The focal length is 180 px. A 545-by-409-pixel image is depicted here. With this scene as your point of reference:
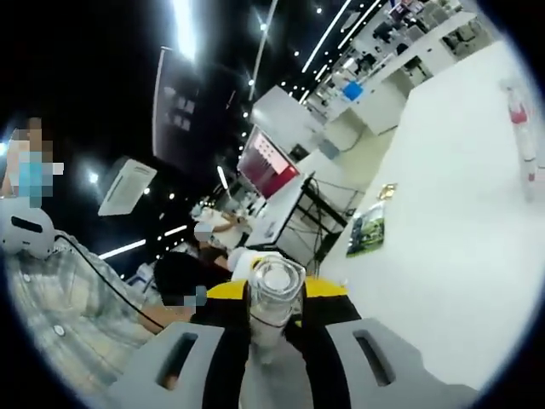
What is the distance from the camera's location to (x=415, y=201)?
323mm

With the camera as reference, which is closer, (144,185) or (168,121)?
(168,121)

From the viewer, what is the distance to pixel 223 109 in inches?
20.96

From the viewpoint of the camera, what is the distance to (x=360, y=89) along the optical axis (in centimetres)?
233.9

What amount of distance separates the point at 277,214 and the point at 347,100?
3076 mm

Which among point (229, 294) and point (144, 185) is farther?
point (144, 185)

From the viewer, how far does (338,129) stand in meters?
3.348

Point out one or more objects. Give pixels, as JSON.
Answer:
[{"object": "clear-capped bottle", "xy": [272, 298]}, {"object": "red-labelled bottle", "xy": [521, 141]}]

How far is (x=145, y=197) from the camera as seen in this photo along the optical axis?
306.0 centimetres

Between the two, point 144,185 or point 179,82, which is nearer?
point 179,82

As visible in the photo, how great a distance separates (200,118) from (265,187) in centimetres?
40.3

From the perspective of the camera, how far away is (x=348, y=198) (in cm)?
214.7

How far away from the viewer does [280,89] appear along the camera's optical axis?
445.4cm

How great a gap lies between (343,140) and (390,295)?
369.1 centimetres

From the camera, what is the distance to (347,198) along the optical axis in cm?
214.1

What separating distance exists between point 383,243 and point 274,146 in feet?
1.424

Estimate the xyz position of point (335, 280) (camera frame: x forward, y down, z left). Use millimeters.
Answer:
(390, 193, -150)

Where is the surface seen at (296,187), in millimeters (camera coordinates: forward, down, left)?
(576, -46, -72)
